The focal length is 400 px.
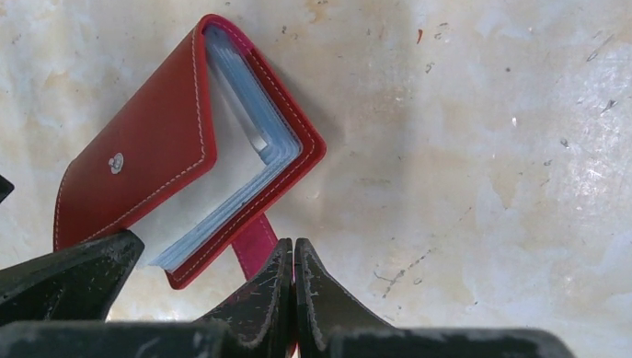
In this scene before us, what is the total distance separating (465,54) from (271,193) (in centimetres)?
8.9

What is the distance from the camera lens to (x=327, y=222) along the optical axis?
181mm

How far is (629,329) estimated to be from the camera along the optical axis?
15.0cm

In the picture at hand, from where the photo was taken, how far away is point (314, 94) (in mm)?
168

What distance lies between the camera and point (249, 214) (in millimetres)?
162

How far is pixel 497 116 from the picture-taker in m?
0.148

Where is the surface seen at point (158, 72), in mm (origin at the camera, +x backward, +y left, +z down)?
(-154, 61, -41)

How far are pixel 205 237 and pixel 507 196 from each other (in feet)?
0.399

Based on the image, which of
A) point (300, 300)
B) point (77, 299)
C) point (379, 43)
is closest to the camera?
point (300, 300)

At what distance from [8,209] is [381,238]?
0.247 metres

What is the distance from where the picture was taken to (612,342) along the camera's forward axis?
153 millimetres

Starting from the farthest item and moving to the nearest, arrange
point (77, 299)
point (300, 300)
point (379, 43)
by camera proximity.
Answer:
point (379, 43), point (77, 299), point (300, 300)

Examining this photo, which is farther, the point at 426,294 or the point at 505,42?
the point at 426,294

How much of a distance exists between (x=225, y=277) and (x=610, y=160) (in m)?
0.176

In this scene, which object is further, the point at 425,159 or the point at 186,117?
the point at 425,159

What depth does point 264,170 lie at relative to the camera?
156 millimetres

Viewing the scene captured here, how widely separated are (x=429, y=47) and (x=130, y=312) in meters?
0.226

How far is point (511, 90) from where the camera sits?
144 mm

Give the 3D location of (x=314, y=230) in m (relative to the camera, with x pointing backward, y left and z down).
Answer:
(-0.184, 0.001, 0.024)

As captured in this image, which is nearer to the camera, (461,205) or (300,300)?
(300,300)

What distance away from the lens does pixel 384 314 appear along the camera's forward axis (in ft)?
0.601

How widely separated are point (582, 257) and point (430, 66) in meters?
0.091

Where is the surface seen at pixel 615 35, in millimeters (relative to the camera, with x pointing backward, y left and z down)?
(-131, -97, -46)
